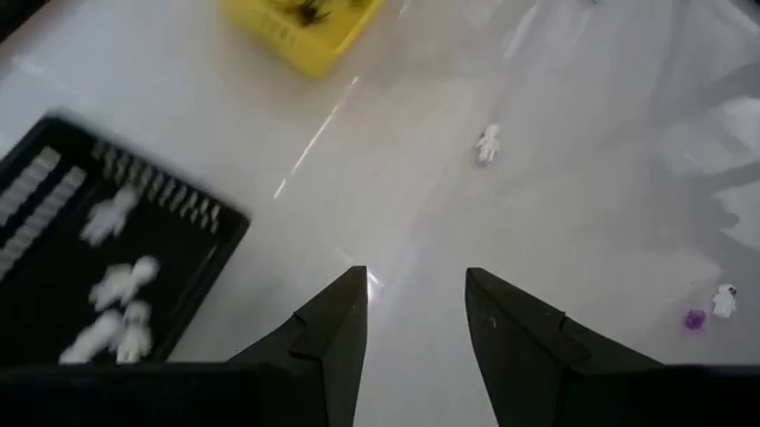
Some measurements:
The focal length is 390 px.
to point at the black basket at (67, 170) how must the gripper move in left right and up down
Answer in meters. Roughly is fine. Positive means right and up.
(-0.19, +0.01)
